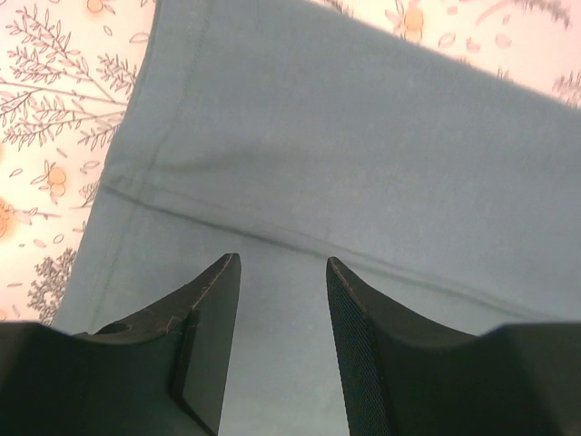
Q1. Distance of point (x=113, y=133) from the lens?
A1. 0.202m

Q2. Distance of point (x=140, y=335) from the lens?
A2. 0.068m

Q3. Distance of point (x=196, y=328) from the lens?
A3. 0.081m

